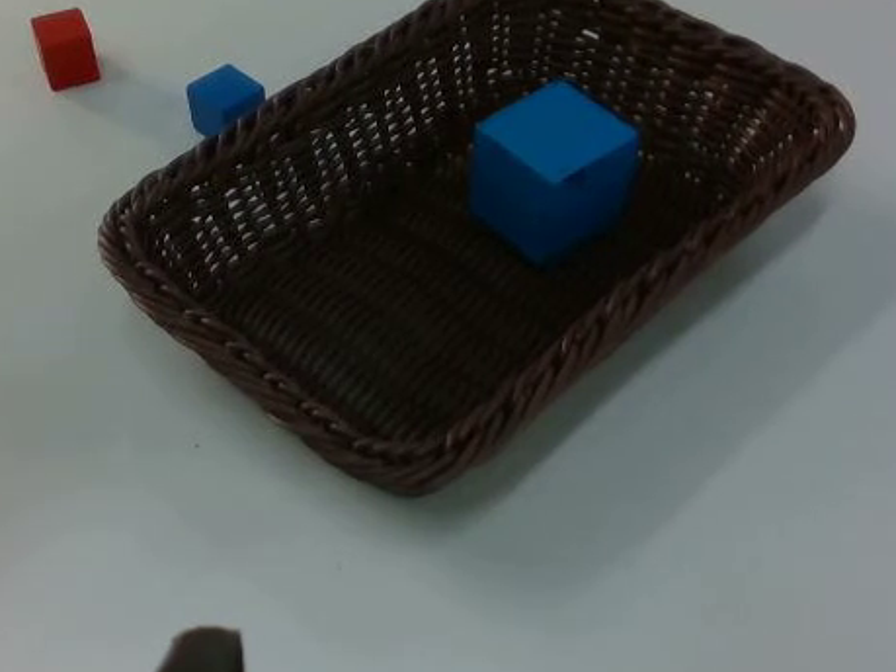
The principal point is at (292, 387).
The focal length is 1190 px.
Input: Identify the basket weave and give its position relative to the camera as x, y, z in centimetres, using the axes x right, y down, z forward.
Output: 0.8, -6.3, 54.9
